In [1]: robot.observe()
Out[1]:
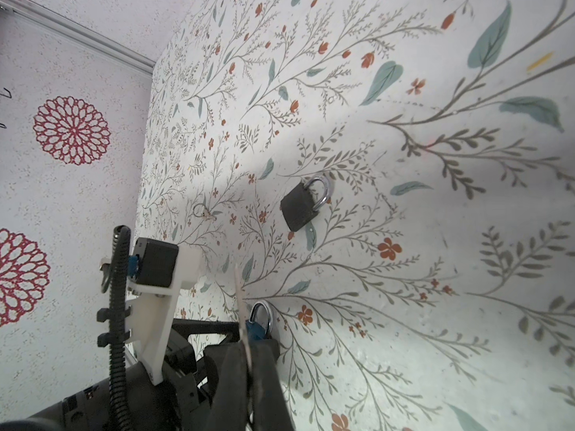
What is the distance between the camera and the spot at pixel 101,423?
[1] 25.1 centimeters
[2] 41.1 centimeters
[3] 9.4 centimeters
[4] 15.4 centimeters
[4] 15.4 centimeters
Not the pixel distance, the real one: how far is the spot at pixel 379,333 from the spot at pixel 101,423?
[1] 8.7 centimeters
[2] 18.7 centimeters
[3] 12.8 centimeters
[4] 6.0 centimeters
[2] 18.7 centimeters
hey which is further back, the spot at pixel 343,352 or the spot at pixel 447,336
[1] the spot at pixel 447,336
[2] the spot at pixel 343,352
[2] the spot at pixel 343,352
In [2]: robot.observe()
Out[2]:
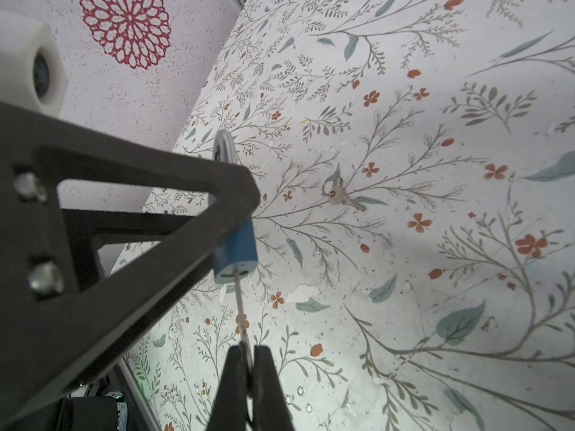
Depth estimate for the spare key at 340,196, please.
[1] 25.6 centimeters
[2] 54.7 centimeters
[1] 25.6 centimeters
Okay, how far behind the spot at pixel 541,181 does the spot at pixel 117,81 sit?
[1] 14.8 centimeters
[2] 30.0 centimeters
[2] 30.0 centimeters
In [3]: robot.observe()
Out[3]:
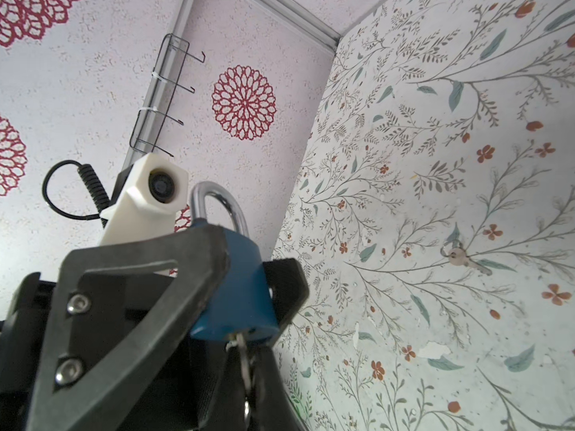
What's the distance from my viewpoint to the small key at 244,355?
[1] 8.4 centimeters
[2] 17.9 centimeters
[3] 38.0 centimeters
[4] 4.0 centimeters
[1] 8.4 centimeters
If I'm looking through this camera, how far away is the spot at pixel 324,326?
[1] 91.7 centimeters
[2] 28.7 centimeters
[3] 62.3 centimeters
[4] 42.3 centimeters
[4] 42.3 centimeters
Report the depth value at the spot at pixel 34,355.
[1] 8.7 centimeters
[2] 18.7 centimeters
[1] 8.7 centimeters
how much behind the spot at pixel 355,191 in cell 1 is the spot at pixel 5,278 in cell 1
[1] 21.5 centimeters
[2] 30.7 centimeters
[2] 30.7 centimeters
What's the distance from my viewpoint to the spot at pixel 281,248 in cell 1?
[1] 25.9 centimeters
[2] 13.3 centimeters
[1] 25.9 centimeters
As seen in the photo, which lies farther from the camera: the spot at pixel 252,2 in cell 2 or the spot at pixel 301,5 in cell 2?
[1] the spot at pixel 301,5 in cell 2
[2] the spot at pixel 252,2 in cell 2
[2] the spot at pixel 252,2 in cell 2
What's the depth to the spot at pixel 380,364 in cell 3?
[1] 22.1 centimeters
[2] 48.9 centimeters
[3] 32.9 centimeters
[3] 32.9 centimeters
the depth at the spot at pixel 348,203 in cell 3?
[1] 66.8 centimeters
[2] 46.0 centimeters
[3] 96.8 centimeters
[2] 46.0 centimeters
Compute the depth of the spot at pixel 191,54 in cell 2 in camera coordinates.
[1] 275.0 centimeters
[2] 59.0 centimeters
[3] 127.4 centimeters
[2] 59.0 centimeters
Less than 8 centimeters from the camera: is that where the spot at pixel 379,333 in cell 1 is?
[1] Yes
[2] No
[2] No
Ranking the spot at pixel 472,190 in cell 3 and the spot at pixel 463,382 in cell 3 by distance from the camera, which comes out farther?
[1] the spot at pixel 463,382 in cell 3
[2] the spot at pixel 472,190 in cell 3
[2] the spot at pixel 472,190 in cell 3
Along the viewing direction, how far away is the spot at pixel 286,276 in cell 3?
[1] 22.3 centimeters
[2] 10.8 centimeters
[2] 10.8 centimeters
